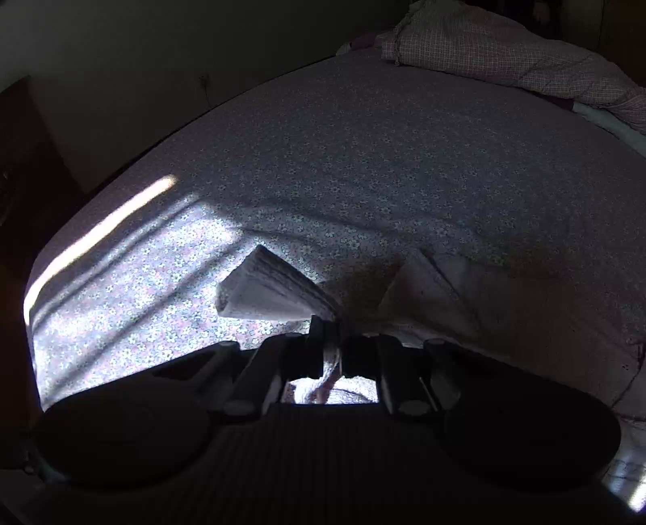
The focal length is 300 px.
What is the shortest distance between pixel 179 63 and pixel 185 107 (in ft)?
0.79

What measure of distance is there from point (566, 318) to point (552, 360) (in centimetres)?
5.2

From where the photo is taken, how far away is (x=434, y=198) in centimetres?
35.4

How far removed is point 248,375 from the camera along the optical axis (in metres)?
0.07

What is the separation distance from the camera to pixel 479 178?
37.6cm

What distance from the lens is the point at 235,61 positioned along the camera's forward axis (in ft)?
4.50

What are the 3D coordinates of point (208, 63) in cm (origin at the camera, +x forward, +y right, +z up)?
(126.6, -61.7, 95.6)

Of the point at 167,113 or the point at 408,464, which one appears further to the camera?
the point at 167,113

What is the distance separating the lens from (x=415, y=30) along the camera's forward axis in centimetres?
63.7

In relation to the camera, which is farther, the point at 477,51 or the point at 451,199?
the point at 477,51

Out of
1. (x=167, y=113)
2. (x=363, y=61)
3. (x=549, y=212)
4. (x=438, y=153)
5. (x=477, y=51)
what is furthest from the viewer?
(x=167, y=113)

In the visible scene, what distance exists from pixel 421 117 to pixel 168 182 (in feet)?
1.47

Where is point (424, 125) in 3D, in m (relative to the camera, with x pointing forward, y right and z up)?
(0.470, 0.168, 0.208)

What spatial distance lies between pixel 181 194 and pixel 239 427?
425mm

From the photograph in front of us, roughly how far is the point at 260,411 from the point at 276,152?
1.437ft

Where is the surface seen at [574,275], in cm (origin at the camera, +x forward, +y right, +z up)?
(26.3, 29.0, -3.4)

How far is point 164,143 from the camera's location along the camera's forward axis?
0.53 m

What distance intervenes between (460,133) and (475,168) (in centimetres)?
9.8

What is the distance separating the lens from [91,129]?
0.96 metres

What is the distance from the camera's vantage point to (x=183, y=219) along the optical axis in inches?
14.66

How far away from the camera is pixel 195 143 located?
0.50 meters

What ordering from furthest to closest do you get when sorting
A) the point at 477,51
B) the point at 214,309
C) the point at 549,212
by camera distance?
the point at 477,51 → the point at 549,212 → the point at 214,309

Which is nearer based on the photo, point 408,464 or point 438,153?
point 408,464
